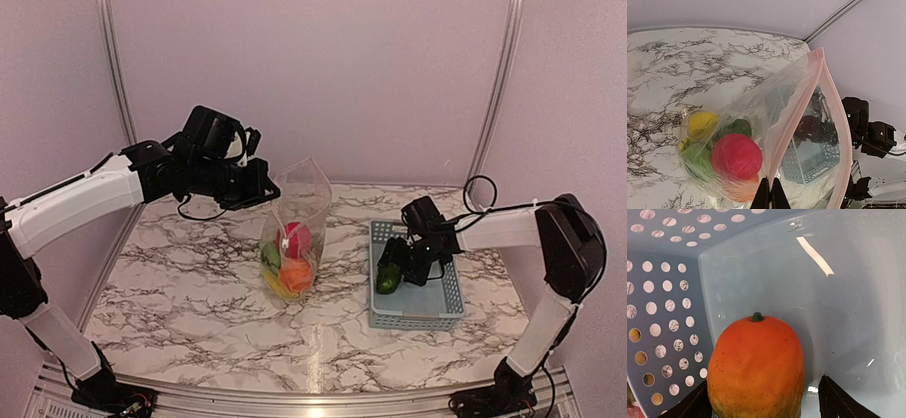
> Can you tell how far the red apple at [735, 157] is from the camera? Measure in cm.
19.2
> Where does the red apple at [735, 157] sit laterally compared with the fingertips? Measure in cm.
left 4.7
